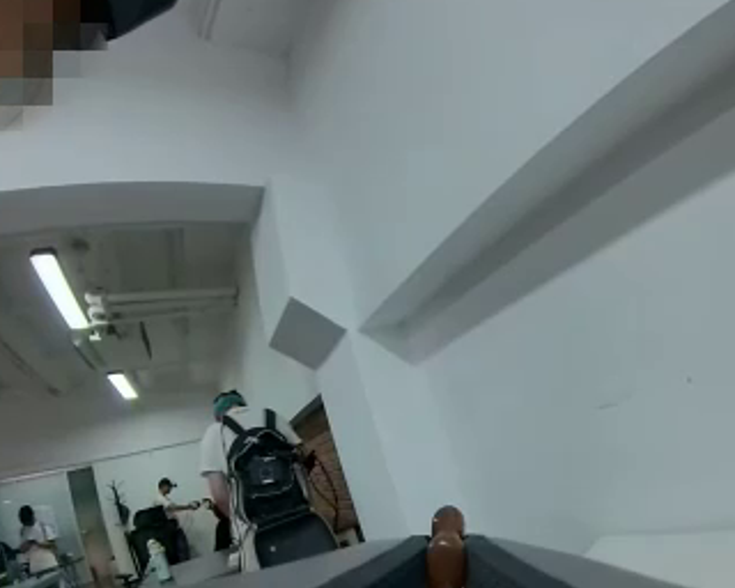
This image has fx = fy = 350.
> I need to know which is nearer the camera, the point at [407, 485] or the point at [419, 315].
The point at [407, 485].
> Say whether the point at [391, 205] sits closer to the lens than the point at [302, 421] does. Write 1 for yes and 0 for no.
1
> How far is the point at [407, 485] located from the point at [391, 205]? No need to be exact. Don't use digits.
Eighty-seven centimetres.
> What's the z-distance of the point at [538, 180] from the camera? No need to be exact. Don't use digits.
Sixty-seven centimetres.
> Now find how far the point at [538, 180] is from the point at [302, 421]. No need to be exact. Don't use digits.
Two hundred twenty-five centimetres.
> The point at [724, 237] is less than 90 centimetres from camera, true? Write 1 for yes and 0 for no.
1
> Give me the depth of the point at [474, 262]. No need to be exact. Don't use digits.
Ninety-five centimetres.
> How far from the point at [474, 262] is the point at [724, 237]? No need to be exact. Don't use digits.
Sixty-two centimetres.
